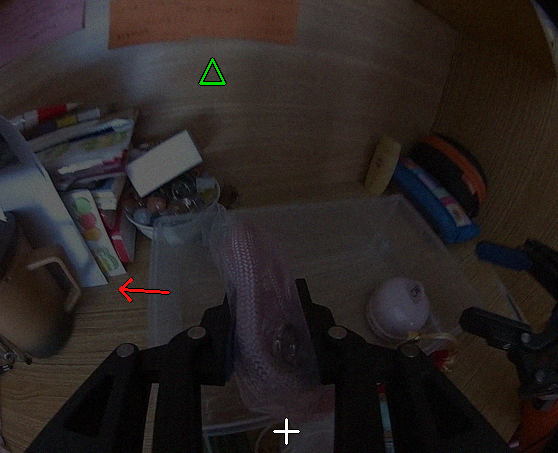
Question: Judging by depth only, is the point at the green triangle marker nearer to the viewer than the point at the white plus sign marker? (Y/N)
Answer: N

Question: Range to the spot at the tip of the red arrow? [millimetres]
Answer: about 201 millimeters

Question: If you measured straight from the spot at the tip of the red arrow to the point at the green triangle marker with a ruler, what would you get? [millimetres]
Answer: about 254 millimeters

